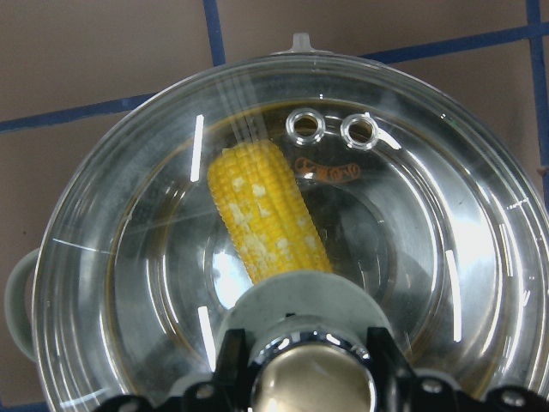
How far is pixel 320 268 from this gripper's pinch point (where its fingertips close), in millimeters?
77

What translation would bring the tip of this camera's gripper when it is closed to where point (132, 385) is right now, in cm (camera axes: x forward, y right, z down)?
(5.0, -8.8, 3.7)

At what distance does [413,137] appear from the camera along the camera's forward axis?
204mm

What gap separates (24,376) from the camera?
33.8cm

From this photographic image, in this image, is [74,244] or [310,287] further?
[74,244]

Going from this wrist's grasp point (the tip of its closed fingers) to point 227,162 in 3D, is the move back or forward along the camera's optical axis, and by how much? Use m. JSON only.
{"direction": "forward", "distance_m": 0.061}

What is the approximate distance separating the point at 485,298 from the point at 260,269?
0.406 ft

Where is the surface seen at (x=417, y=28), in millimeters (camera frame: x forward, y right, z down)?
(300, 106, -134)

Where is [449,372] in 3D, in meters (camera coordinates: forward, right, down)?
(0.231, 0.101, 0.096)

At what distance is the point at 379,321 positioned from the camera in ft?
0.495

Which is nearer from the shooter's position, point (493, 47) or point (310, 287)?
point (310, 287)

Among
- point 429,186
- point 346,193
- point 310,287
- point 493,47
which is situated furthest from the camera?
point 493,47

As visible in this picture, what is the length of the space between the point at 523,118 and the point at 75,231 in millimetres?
318

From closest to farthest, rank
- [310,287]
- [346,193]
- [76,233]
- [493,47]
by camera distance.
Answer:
[310,287], [76,233], [346,193], [493,47]

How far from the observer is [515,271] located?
19.8 centimetres

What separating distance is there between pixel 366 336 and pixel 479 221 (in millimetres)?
106

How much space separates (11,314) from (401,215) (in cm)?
23.2

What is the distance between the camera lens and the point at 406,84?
0.185 metres

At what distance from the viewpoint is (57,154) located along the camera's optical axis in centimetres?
31.7

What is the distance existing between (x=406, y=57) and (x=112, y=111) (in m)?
0.230

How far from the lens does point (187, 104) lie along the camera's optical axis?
0.617 ft

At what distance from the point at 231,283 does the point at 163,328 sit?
0.190 feet

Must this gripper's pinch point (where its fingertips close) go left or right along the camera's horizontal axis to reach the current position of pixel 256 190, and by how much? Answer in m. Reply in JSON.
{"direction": "left", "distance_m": 0.023}

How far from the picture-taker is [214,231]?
27.8 cm

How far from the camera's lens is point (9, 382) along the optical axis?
33.8cm

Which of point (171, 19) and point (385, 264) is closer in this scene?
point (385, 264)

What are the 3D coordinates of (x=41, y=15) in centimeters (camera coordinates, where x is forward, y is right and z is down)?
(30.6, -18.1, -14.7)
